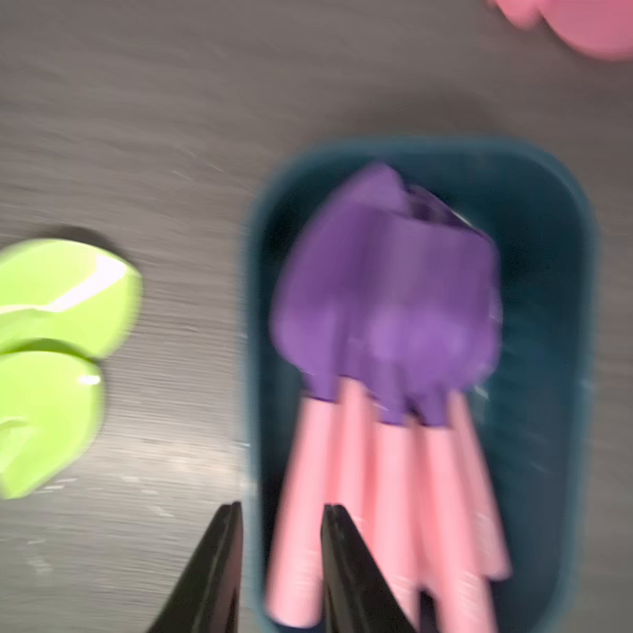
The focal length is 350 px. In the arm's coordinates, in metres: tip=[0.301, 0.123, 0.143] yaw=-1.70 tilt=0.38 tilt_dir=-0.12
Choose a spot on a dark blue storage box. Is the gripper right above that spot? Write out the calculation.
Dark blue storage box: at (557, 328)
Spot straight below the gripper: (291, 386)
Gap right in the picture ~ 0.136 m
Gap up in the picture ~ 0.041 m
Picture right, in the arm's axes = (cos(yaw), sin(yaw)) = (cos(-1.70), sin(-1.70)) = (-0.129, -0.992)
Picture up, in the arm's axes = (-sin(yaw), cos(yaw)) = (0.992, -0.129)
Move = gap right * picture right + gap up * picture up = 0.136 * (-0.129, -0.992) + 0.041 * (0.992, -0.129) = (0.023, -0.140) m
Goal = tip + move = (0.301, 0.123) + (0.023, -0.140) = (0.324, -0.017) m
Distance to move = sqrt(0.023**2 + (-0.140)**2) = 0.142 m
Lined up (within 0.02 m)? 0.142 >= 0.02, so no
